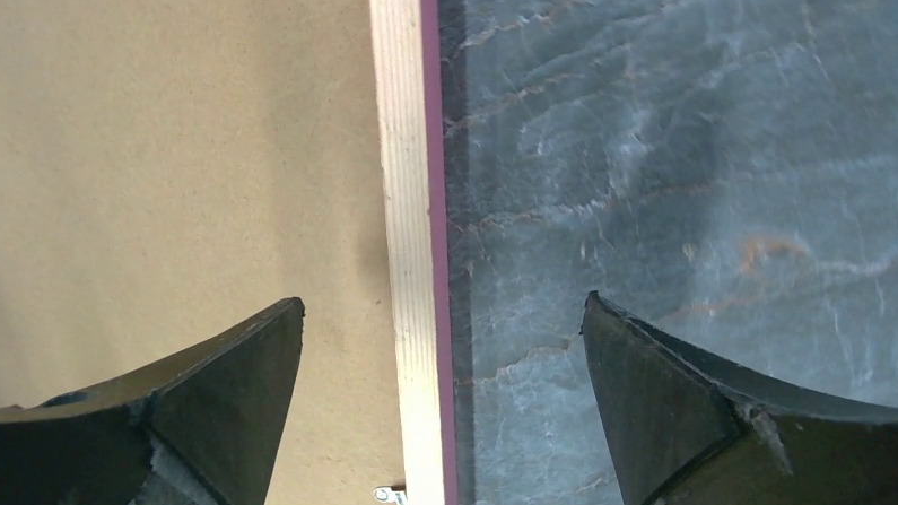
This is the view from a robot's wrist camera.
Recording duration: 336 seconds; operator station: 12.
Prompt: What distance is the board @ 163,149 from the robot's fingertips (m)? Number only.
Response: 0.127

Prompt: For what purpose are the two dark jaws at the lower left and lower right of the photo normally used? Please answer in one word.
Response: Gripping

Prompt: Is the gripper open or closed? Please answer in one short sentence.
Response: The gripper is open.

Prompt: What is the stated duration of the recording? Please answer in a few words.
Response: 336 seconds

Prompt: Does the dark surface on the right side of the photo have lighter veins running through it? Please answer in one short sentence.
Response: Yes, the dark surface has lighter veins running through it.

